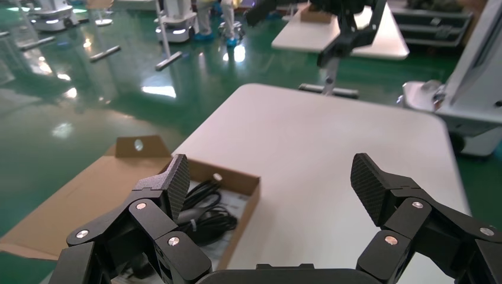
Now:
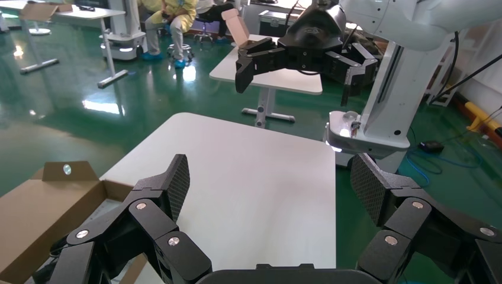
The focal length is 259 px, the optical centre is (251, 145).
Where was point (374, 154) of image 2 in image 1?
[463, 131]
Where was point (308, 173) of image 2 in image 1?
[412, 150]
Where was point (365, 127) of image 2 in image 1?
[453, 99]
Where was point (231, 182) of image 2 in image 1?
[316, 161]
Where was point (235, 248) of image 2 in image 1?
[337, 242]
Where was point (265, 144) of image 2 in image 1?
[350, 116]
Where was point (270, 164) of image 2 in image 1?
[361, 139]
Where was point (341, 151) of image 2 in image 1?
hidden
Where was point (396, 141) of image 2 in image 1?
[496, 114]
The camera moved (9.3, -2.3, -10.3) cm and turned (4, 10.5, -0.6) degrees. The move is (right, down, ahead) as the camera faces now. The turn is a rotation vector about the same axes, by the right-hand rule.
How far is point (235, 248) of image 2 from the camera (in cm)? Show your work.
Same point in image 1: (337, 242)
Lens distortion: small
With the camera's turn undone = (337, 242) rotated by (-4, -10.5, 0.6) degrees = (287, 259)
Shift in x = 287 - 235 = 52 px
Pixels from centre = 287 - 251 = 36 px
Depth = (focal length * move right - pixels from centre * move ahead) / shift = (259 * 9.3 - 36 * (-10.3)) / 52 = (2408.7 - (-370.8)) / 52 = 2779.5 / 52 = 53.5 cm
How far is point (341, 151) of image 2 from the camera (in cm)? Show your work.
Same point in image 1: hidden, so can't triangulate
Depth: about 190.8 cm
